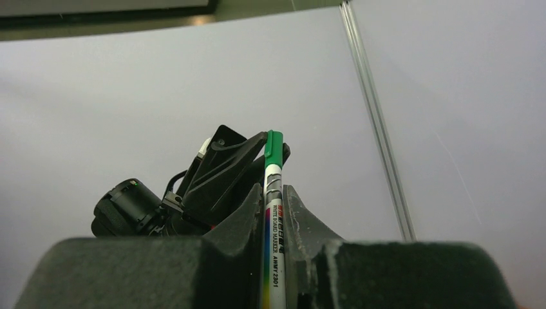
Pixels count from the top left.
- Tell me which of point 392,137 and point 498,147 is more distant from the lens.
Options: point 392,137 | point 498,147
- point 392,137
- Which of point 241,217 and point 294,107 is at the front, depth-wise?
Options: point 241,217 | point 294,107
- point 241,217
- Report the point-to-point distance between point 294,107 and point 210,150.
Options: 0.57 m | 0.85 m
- 0.57 m
